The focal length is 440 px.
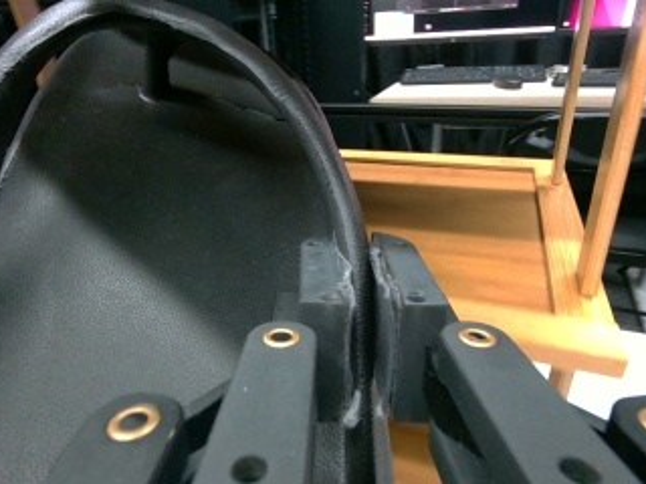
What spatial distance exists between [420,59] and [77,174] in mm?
1769

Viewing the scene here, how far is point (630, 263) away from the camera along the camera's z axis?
1069mm

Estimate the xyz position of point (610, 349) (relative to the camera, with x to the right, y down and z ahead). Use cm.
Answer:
(9.8, 3.7, 15.0)

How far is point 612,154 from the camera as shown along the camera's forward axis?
0.153 meters

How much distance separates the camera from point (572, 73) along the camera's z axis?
0.862 feet

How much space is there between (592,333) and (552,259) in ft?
0.179

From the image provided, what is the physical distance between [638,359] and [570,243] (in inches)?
10.81

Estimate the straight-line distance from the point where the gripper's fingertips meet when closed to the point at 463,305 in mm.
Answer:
85

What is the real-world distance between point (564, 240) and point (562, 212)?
3.7cm

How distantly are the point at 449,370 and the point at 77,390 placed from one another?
4.09 inches

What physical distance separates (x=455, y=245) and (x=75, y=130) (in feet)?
0.601

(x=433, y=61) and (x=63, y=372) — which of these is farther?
(x=433, y=61)

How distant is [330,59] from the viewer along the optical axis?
75.88 inches

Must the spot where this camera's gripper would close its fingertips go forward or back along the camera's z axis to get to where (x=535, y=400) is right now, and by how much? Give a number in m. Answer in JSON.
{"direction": "back", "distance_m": 0.055}

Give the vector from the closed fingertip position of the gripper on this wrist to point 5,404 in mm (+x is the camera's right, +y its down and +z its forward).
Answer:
(-96, 39, 8)

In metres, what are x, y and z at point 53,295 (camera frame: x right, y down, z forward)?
(-0.090, 0.018, 0.145)

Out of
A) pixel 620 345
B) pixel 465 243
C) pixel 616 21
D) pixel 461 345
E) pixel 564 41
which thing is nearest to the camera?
pixel 461 345

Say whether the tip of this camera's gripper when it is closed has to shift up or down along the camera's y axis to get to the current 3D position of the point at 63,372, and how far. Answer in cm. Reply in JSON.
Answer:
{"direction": "down", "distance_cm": 3.1}

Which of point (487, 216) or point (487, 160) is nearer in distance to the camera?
point (487, 216)

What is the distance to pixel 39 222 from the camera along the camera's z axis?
0.527 ft

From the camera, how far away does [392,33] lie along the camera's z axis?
5.097ft

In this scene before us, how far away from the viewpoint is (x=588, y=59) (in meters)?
1.689

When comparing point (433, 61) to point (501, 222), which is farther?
point (433, 61)

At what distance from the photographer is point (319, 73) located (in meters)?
1.986

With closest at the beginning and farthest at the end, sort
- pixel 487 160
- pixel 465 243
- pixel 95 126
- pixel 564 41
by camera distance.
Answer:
1. pixel 95 126
2. pixel 465 243
3. pixel 487 160
4. pixel 564 41

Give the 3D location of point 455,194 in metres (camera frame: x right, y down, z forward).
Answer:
(0.088, -0.032, 0.293)

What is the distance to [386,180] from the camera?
12.78 inches
